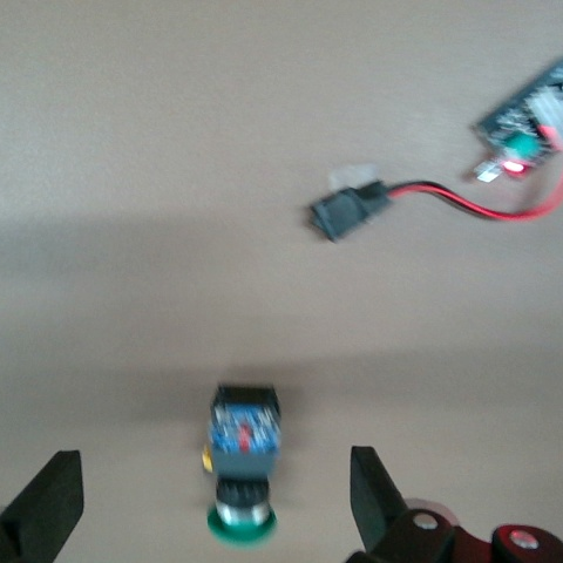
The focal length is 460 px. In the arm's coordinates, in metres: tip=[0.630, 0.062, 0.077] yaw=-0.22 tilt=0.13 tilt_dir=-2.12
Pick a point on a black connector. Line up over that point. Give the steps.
Black connector: at (350, 208)
Spot straight below the gripper: (235, 366)
Offset right in the image ≈ 0.058 m
Offset up in the image ≈ 0.086 m
Image right, in the arm's axes = (cos(yaw), sin(yaw)) = (cos(-0.22), sin(-0.22)) = (0.976, -0.218)
Image up, in the arm's axes = (-sin(yaw), cos(yaw)) = (0.218, 0.976)
Move = offset right * image right + offset up * image up = 0.058 * (0.976, -0.218) + 0.086 * (0.218, 0.976) = (0.075, 0.071) m
Goal = tip + move = (0.630, 0.062) + (0.075, 0.071) = (0.705, 0.133) m
Length of the move = sqrt(0.075^2 + 0.071^2) = 0.103 m
Lined up to begin with (within 0.02 m)? 0.103 >= 0.02, so no
